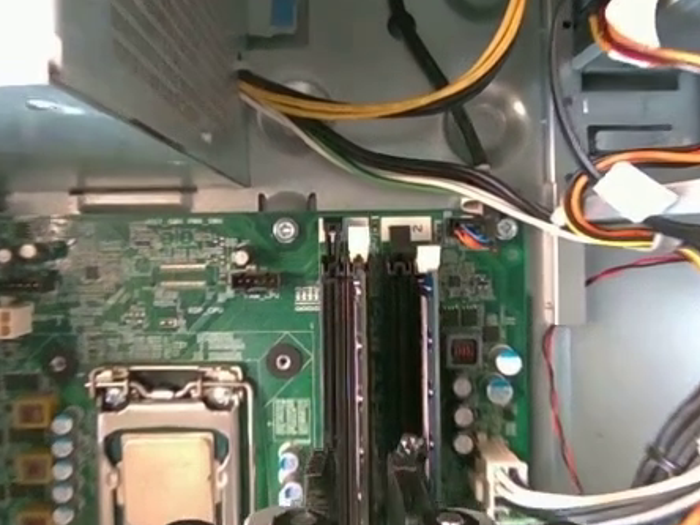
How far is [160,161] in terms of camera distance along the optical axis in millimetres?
137

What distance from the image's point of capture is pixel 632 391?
0.23 meters

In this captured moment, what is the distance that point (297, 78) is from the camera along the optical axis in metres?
0.21

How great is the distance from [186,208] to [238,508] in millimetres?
100

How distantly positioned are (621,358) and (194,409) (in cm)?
14.9

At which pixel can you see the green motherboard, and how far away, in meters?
(185, 271), 0.206 meters

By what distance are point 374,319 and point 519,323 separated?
0.164 feet

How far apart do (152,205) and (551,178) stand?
0.447 feet

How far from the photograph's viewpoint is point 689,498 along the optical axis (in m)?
0.16

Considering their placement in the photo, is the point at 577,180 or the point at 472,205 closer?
the point at 577,180

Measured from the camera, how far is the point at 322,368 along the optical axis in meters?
0.20

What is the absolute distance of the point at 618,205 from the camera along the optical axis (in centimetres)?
14.6

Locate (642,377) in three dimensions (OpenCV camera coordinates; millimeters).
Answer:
(104, 41, 227)

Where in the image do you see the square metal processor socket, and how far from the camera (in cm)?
(166, 453), 20.2 cm

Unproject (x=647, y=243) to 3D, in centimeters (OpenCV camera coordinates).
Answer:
(8.6, -0.6, 18.5)

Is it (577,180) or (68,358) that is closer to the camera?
(577,180)

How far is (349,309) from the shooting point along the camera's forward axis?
0.639 ft

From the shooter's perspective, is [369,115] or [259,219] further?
[259,219]

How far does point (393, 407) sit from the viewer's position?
0.646 ft
